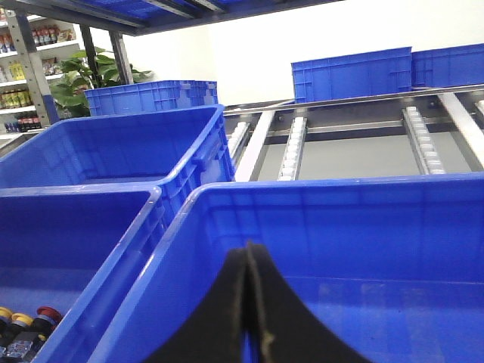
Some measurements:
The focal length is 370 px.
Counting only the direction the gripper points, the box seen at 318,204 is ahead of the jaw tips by 32.8cm.
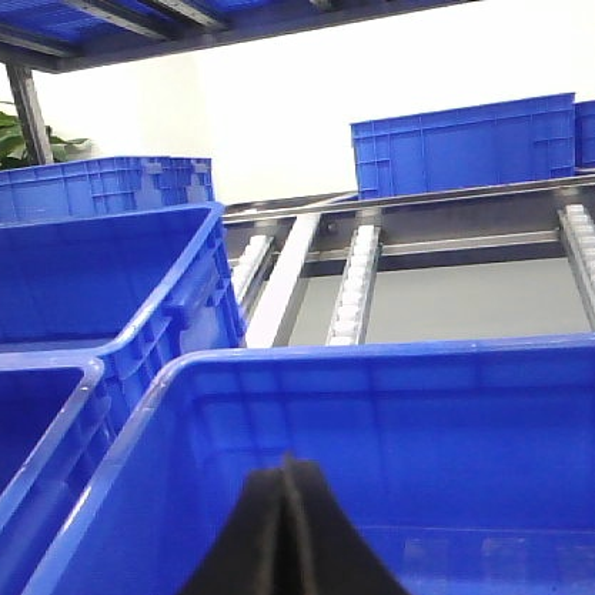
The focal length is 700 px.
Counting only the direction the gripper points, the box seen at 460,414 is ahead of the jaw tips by 32.4cm.
